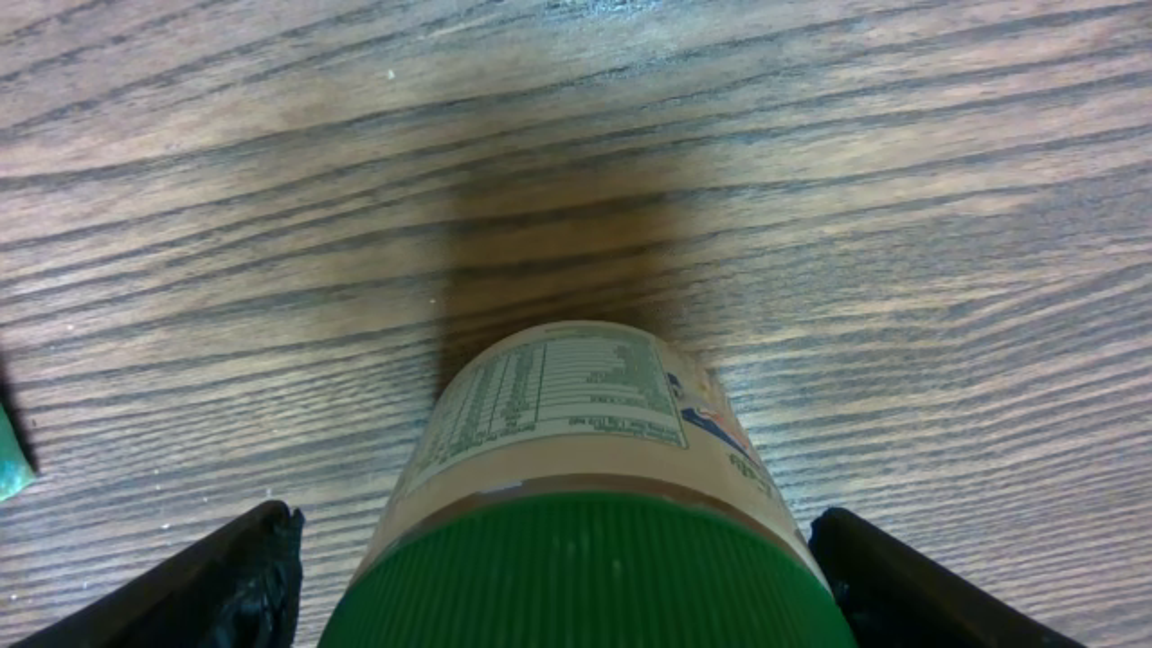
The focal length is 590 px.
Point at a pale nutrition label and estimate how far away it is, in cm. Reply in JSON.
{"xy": [578, 384], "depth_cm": 8.7}
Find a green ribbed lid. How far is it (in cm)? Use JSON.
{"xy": [598, 569], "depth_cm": 5.5}
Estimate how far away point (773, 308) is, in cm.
12.2
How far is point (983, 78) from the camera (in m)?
0.107
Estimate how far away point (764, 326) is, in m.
0.123
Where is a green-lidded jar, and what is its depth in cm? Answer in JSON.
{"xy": [585, 528], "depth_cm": 5.9}
